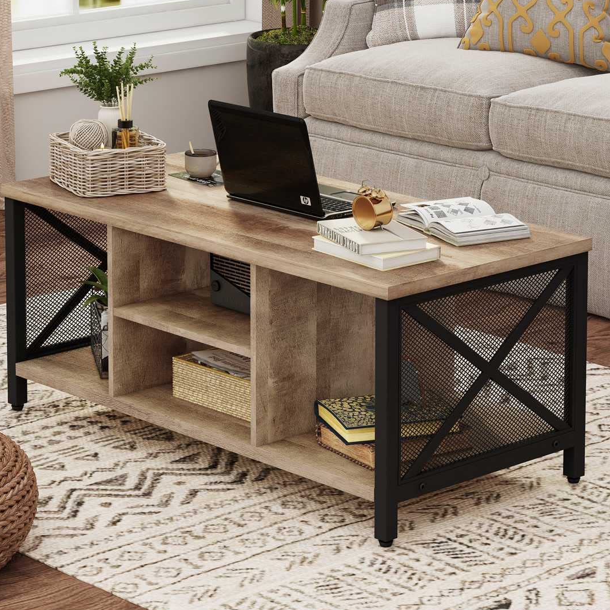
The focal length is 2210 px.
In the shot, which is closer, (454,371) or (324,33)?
(454,371)

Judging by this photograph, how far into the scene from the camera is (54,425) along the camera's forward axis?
4.41 m

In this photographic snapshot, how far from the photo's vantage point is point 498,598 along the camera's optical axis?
3244 mm

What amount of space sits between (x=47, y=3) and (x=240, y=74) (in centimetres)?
93

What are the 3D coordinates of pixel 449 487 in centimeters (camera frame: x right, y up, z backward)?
(26, -32, -391)

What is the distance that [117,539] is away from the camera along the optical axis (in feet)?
11.7

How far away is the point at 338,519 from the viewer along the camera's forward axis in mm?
3712

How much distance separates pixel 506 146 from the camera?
18.5 feet

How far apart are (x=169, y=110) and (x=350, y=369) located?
4301 millimetres

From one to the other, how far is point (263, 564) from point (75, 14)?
4.82 metres

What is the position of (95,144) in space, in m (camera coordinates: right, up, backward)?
(-0.41, 0.32, -4.37)

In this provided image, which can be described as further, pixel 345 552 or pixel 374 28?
pixel 374 28

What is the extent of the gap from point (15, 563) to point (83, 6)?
489 cm

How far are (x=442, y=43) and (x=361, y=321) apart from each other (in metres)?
2.75

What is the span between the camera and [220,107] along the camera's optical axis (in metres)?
4.07

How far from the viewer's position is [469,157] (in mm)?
5836

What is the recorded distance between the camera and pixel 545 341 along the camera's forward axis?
149 inches

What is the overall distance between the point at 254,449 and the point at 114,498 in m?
0.26

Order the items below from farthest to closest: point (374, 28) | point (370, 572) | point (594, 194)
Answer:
1. point (374, 28)
2. point (594, 194)
3. point (370, 572)

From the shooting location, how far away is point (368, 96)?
6.15 metres

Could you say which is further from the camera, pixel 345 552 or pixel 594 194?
pixel 594 194

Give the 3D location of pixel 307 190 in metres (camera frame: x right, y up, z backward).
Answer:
(0.01, 0.21, -3.96)

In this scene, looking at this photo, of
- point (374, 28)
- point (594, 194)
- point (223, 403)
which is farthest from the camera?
point (374, 28)
